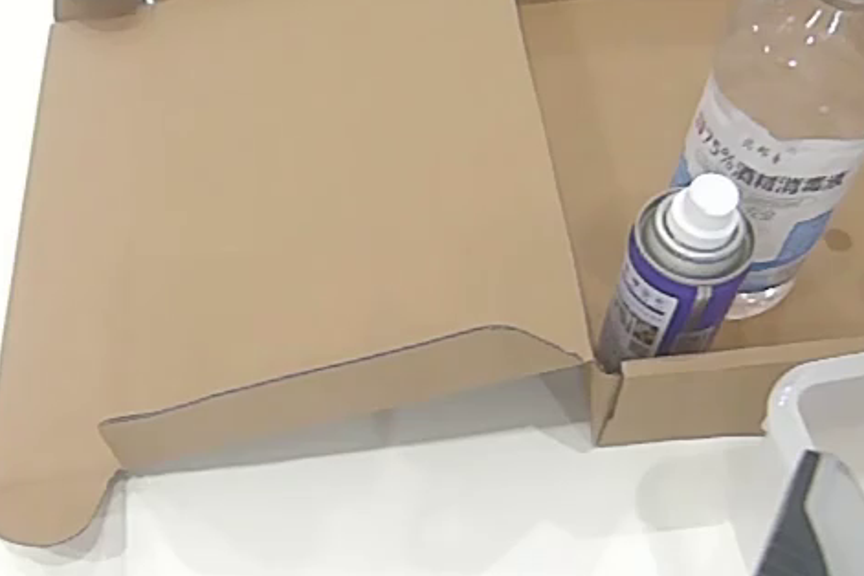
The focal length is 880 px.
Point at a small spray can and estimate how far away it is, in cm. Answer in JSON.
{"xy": [692, 241], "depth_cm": 30.3}
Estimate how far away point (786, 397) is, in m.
0.281
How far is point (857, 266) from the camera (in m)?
0.411
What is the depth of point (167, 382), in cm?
39.4
